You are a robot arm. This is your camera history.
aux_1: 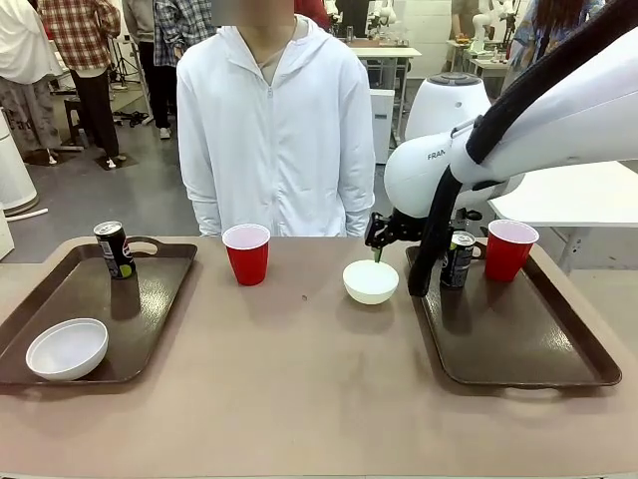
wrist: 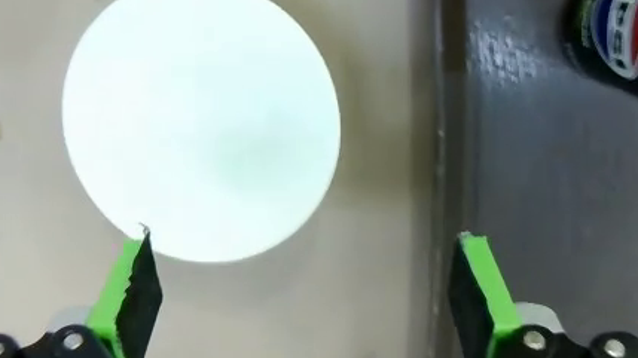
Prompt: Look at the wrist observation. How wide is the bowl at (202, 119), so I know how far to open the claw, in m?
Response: 0.115 metres.

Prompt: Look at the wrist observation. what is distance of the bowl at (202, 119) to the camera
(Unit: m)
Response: 0.207 metres.

